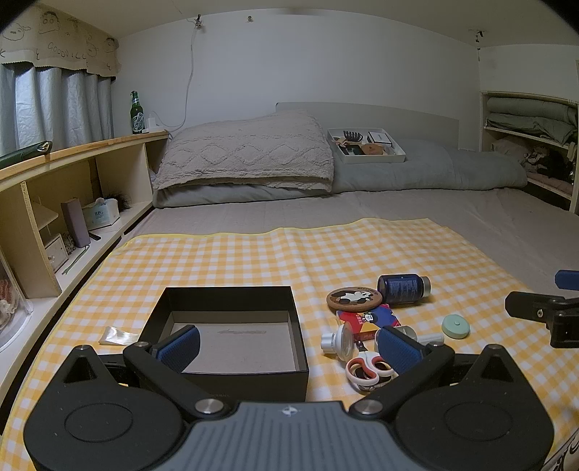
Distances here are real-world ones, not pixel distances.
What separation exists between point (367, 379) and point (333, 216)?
647mm

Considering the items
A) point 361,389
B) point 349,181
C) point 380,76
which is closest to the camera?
point 361,389

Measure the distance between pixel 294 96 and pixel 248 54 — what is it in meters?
0.356

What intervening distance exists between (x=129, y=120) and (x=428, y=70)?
6.005 feet

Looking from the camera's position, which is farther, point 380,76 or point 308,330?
point 380,76

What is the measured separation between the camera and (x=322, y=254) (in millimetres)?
657

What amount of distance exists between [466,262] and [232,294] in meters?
0.572

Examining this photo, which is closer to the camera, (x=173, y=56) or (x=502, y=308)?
(x=502, y=308)

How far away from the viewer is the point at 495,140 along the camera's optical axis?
4.624 feet

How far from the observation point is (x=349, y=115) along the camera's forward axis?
130.9 cm

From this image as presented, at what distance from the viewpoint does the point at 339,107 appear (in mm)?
1287

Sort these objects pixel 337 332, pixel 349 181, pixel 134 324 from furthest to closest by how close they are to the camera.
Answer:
pixel 349 181 → pixel 134 324 → pixel 337 332

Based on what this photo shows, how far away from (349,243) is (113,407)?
0.684m

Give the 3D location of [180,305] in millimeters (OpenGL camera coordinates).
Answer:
(-178, -67, -410)

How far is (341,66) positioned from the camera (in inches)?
46.76

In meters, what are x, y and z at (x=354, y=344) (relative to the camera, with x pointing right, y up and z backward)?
(0.099, -0.121, -0.388)

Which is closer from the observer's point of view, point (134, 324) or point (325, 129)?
point (134, 324)

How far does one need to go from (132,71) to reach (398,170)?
1515 millimetres

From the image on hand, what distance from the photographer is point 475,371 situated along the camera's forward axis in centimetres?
6.7

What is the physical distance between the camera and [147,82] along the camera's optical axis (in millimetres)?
1056

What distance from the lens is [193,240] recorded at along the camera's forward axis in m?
0.728

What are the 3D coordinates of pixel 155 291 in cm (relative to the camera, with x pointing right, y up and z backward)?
(-27.6, -5.5, -50.5)

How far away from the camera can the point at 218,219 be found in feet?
2.917
